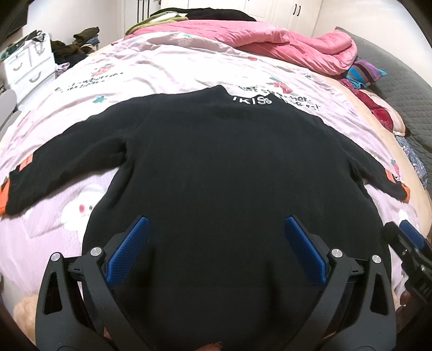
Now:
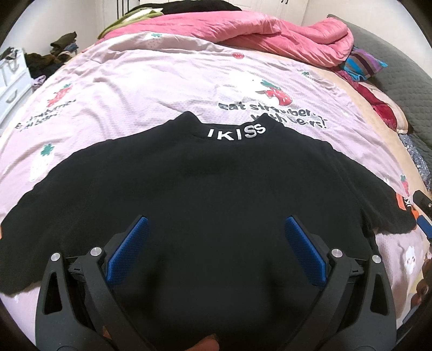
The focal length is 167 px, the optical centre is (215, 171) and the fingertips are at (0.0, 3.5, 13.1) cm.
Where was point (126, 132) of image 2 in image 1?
[173, 93]
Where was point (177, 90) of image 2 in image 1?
[208, 74]
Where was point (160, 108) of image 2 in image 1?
[197, 83]
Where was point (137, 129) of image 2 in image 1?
[180, 91]
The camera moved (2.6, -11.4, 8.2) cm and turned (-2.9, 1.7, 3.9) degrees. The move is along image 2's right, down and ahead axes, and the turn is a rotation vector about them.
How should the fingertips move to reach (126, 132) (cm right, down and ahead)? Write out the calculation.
In image 1: (173, 93)
Lens distortion: too large to triangulate
Depth ≈ 22.1 cm
Right of the camera ≈ -13.5 cm
Down from the camera ≈ -5.9 cm
From the fingertips = (right, down, depth) − fingertips = (-13.5, -5.9, 22.1) − (0.0, 3.5, 13.1) = (-13.5, -9.4, 9.0) cm
Between the fingers? no
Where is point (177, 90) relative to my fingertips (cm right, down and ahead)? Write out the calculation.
In image 1: (208, 74)
Lens distortion: too large to triangulate
Depth ≈ 29.6 cm
Right of the camera ≈ -7.6 cm
Down from the camera ≈ -16.2 cm
From the fingertips = (right, down, depth) − fingertips = (-7.6, -16.2, 29.6) − (0.0, 3.5, 13.1) = (-7.6, -19.7, 16.5) cm
Between the fingers? no
